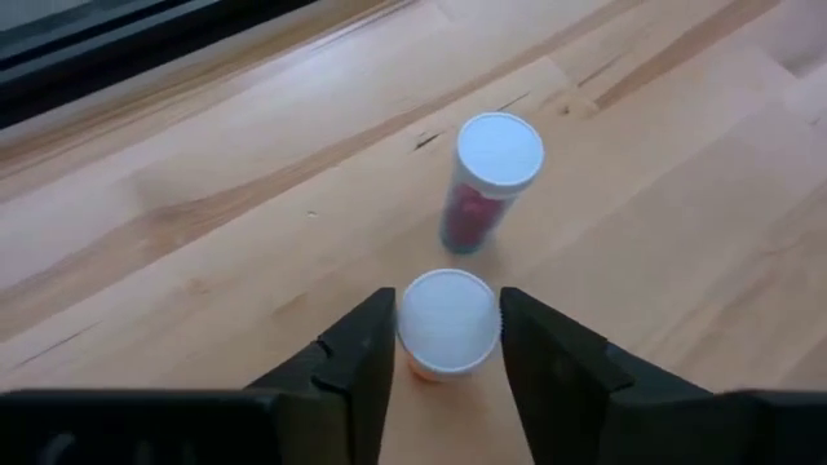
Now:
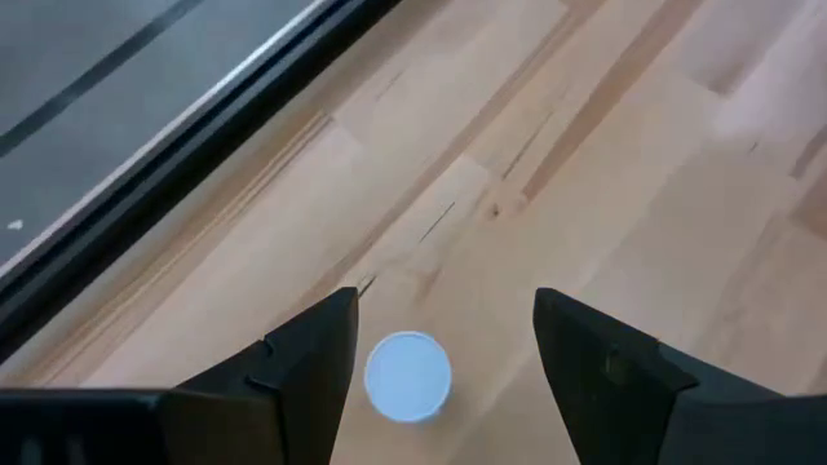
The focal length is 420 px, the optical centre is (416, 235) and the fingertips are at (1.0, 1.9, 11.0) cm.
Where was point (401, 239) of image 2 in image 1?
[472, 109]
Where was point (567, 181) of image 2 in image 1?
[638, 105]
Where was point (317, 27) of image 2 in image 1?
out of view
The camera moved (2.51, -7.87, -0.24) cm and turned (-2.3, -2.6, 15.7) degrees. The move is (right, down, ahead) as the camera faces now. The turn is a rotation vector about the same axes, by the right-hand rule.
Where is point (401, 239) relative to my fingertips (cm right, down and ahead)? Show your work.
Same point in image 1: (472, 109)
Lens distortion: small
Corrected for the turn = (472, 109) rotated by (2.3, 2.6, -15.7) degrees = (453, 77)
Shift in y = 77 - 239 = -162 px
Pixels from centre = 77 - 235 = -158 px
Depth = (focal length * move down - pixels from centre * move ahead) / shift = (420 * (-7.87) - (-158) * (-0.24)) / (-162) = (-3305.4 - 37.92) / (-162) = -3343.32 / (-162) = 20.6 cm
Right of the camera = (x - centre x) * depth / focal length = (401 - 416) * 20.6 / 420 = -0.7 cm
Down from the camera = (y - centre y) * depth / focal length = (239 - 235) * 20.6 / 420 = 0.2 cm
From the fingertips = (right, down, depth) - fingertips = (-0.7, 0.2, 20.6) - (1.0, 1.9, 11.0) = (-1.7, -1.7, 9.6) cm
Between the fingers? no
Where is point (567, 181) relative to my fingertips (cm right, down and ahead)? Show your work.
Same point in image 1: (638, 105)
Lens distortion: small
Corrected for the turn = (638, 105) rotated by (2.3, 2.6, -15.7) degrees = (619, 23)
Shift in y = 23 - 181 = -158 px
Pixels from centre = 23 - 235 = -212 px
Depth = (focal length * move down - pixels from centre * move ahead) / shift = (420 * (-7.87) - (-212) * (-0.24)) / (-158) = (-3305.4 - 50.88) / (-158) = -3356.28 / (-158) = 21.2 cm
Right of the camera = (x - centre x) * depth / focal length = (567 - 416) * 21.2 / 420 = 7.6 cm
Down from the camera = (y - centre y) * depth / focal length = (181 - 235) * 21.2 / 420 = -2.7 cm
From the fingertips = (right, down, depth) - fingertips = (7.6, -2.7, 21.2) - (1.0, 1.9, 11.0) = (6.6, -4.6, 10.2) cm
Between the fingers? no
